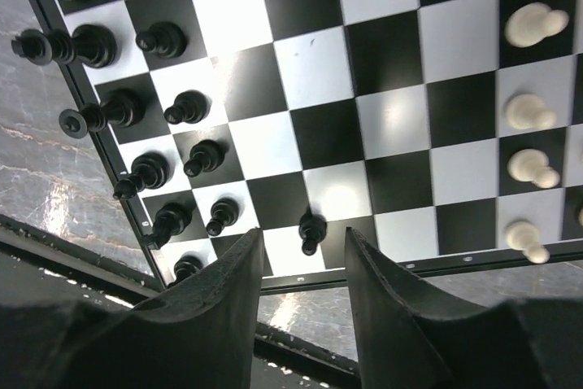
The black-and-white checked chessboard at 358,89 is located three inches from the end effector's fingertips.
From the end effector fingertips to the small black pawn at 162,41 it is four inches.
